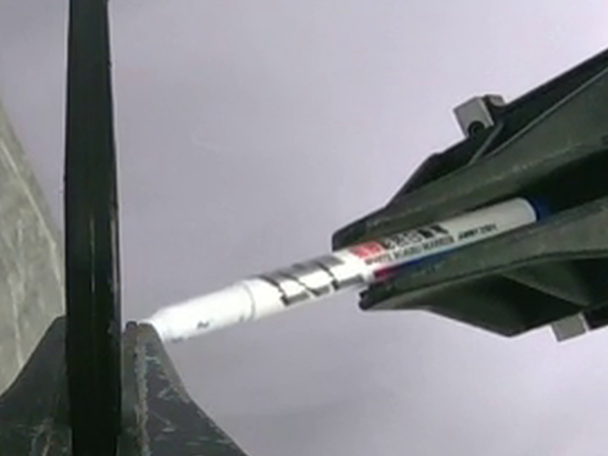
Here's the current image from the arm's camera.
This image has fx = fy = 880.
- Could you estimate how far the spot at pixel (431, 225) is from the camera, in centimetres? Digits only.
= 22.8
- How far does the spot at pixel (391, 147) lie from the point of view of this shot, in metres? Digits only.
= 0.775
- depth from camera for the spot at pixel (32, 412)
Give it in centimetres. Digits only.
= 9.6
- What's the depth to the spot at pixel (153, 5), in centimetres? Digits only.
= 76.2
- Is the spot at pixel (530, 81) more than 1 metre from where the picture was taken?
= No
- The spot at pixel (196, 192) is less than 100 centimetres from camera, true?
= Yes
